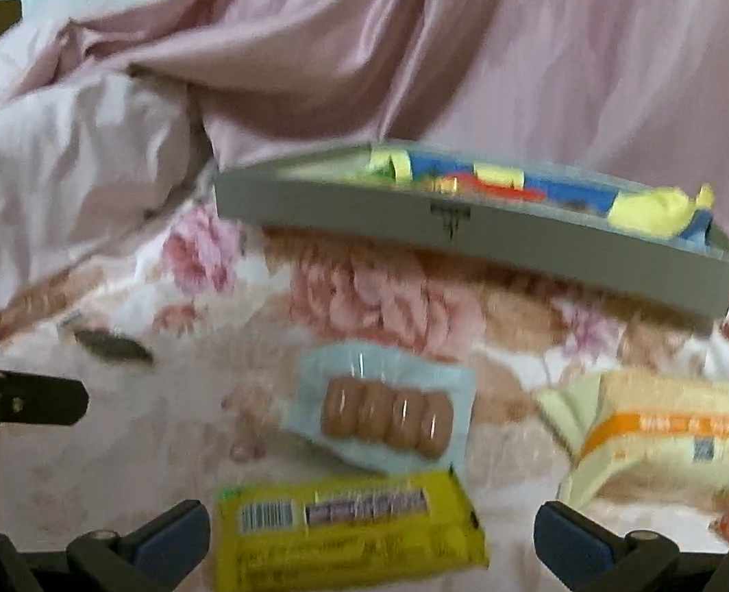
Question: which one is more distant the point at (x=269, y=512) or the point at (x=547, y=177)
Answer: the point at (x=547, y=177)

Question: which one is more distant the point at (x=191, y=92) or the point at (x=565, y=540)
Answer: the point at (x=191, y=92)

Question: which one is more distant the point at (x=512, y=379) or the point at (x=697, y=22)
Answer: the point at (x=697, y=22)

